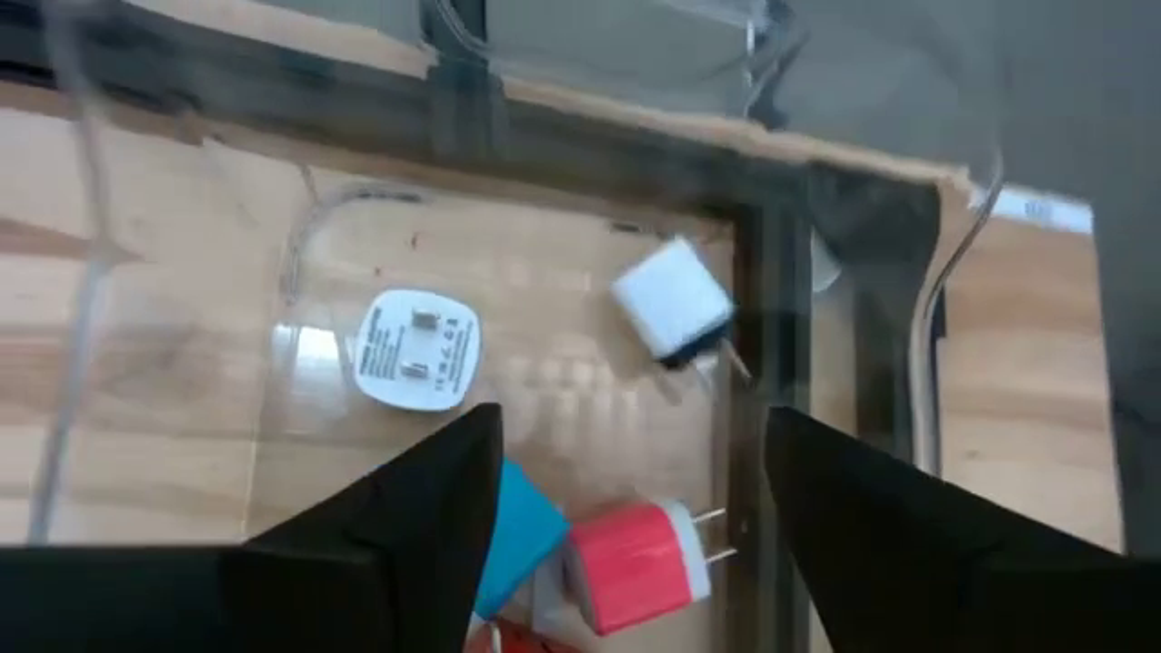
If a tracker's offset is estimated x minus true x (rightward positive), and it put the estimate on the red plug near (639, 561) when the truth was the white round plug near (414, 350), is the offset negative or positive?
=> positive
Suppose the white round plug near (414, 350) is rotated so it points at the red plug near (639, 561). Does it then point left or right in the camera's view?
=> right
